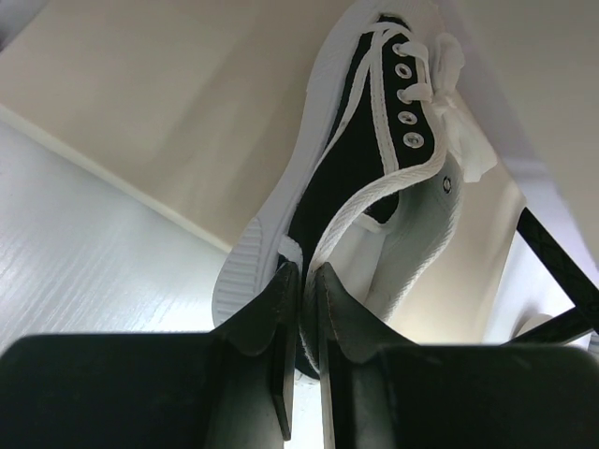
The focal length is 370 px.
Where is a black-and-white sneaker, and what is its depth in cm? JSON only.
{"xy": [365, 200], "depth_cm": 14.5}
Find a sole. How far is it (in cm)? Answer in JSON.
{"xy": [248, 268], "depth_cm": 15.3}
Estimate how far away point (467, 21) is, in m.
0.322
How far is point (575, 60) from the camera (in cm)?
31.5
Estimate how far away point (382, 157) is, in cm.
16.0
